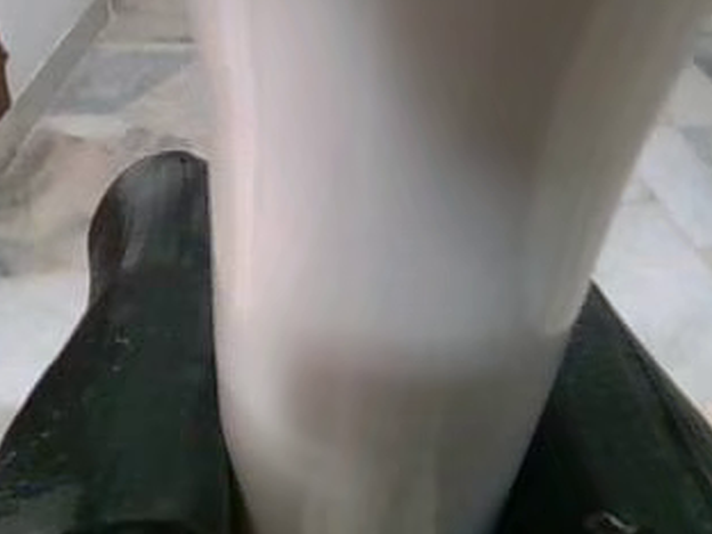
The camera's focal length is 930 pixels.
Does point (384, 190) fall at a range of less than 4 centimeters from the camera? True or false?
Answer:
false
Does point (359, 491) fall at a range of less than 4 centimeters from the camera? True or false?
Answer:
false
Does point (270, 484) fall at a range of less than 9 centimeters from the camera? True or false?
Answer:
true
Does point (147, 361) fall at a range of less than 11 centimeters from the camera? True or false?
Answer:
true
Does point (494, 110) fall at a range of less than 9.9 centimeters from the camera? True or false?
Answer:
true
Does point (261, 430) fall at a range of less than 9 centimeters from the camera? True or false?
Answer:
true
